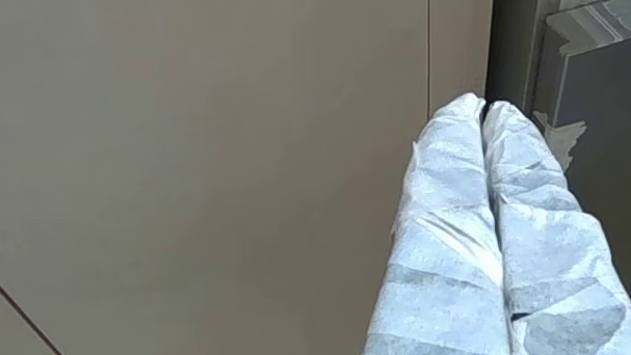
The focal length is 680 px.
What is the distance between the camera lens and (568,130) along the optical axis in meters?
0.657

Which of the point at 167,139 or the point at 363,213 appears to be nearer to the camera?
the point at 167,139

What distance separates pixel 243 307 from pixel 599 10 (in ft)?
1.741

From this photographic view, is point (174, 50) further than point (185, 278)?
No

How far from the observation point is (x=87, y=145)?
1.976 feet

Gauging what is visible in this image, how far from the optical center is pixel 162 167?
0.647m

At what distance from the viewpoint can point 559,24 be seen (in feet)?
2.004

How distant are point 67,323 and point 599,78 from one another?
1.945 feet

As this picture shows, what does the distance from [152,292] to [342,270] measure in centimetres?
22.5

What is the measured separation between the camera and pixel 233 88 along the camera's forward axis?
23.79 inches

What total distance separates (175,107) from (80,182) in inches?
4.26

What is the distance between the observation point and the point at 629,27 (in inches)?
23.60

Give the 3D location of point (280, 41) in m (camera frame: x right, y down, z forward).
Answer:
(-0.028, -0.115, 0.584)

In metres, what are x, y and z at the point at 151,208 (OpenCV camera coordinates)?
(-0.151, 0.027, 0.679)

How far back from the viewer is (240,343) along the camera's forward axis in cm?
91.8

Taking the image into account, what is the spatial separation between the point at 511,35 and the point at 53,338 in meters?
0.574

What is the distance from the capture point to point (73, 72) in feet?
1.792

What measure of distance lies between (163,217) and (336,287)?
282mm

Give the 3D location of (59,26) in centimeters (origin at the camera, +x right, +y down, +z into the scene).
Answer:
(-17.7, -10.8, 51.5)

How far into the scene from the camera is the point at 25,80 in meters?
0.538

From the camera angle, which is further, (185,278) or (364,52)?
(185,278)
